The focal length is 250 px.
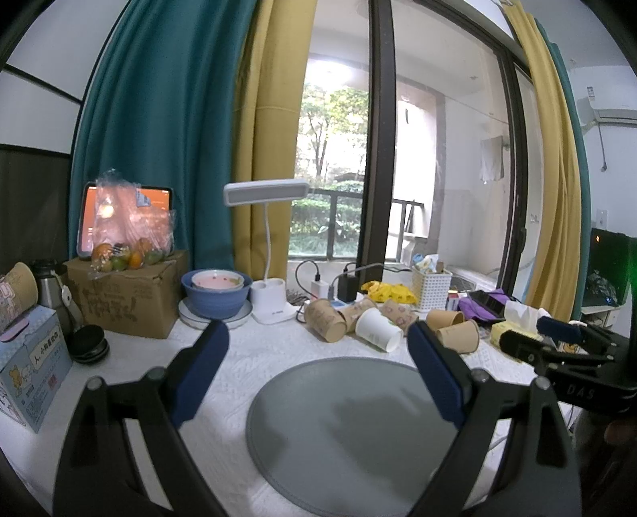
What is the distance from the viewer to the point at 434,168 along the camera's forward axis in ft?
2.568

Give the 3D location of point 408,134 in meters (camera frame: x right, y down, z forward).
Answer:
(0.304, -0.417, 0.717)

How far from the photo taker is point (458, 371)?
0.073m

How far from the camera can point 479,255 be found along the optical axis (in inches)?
39.18

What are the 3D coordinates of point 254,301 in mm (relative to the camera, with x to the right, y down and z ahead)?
(-151, 102, 562)

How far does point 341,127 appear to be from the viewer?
687 millimetres

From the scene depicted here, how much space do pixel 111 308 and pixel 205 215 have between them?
30.3cm

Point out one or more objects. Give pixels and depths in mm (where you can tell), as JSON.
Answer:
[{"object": "blue carton", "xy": [28, 371]}, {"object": "round grey mat", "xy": [349, 423], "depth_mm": 269}, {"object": "white cup", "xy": [377, 330], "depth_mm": 457}]

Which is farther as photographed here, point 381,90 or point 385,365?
point 381,90

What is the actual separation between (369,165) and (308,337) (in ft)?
1.744

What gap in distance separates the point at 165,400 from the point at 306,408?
28.2cm

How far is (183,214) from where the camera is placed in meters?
0.545

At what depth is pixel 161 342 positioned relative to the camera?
38.0 cm

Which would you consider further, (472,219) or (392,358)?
(472,219)

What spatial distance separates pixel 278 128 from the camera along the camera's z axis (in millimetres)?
487

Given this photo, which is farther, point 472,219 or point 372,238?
point 472,219

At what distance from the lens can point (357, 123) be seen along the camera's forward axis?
2.280 feet

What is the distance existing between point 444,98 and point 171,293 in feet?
3.567
